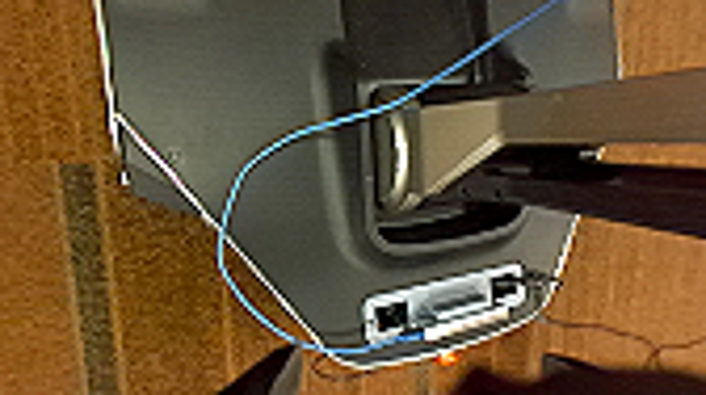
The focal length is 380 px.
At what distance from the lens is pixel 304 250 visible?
384mm

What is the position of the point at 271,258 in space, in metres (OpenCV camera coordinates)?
(-0.081, 0.060, 0.376)

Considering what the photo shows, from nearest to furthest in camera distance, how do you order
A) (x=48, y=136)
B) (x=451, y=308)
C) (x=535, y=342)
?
1. (x=451, y=308)
2. (x=48, y=136)
3. (x=535, y=342)

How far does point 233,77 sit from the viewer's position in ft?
1.210

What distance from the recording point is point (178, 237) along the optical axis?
2.145ft

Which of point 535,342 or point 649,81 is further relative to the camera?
point 535,342

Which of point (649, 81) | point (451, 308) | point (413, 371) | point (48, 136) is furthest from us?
point (413, 371)

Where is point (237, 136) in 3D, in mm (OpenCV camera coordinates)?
(-111, -59, 367)

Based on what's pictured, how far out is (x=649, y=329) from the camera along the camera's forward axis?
3.640ft

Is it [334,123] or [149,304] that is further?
[149,304]

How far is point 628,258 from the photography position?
103.8 centimetres

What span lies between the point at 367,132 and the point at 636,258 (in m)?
1.056

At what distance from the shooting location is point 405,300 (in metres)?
0.426

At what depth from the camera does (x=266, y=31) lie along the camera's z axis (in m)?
0.378

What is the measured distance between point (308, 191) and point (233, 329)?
17.53 inches

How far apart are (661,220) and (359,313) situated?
11.37 inches

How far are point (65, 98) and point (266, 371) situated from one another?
0.650 meters

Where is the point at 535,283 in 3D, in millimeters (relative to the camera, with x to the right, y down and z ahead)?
(243, 114, 506)

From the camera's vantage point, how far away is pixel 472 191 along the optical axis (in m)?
0.296

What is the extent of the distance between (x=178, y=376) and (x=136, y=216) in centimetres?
29.9

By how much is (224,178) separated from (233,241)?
6.1 cm

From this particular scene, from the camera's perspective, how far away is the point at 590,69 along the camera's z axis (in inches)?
21.12

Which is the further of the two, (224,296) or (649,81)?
(224,296)
